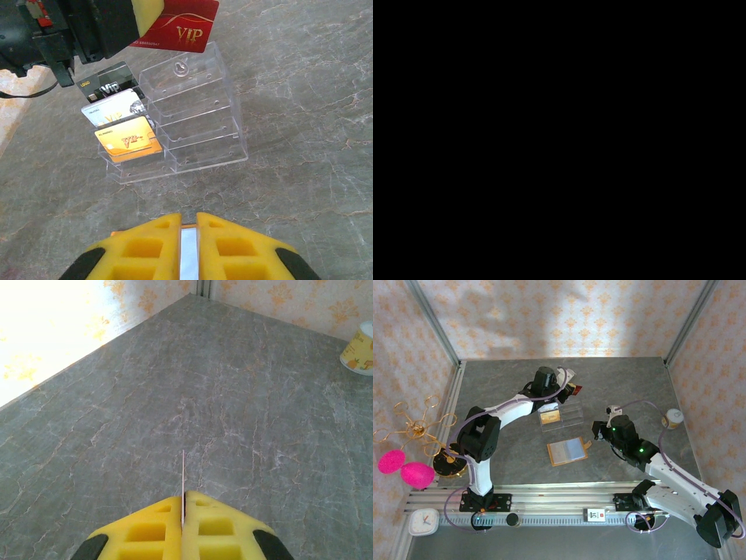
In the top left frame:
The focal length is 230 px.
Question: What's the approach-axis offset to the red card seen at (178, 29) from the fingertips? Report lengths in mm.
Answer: 171

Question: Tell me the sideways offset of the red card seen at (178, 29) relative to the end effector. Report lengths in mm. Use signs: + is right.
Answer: -11

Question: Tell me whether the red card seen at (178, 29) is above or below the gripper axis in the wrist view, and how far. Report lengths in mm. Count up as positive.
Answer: +71

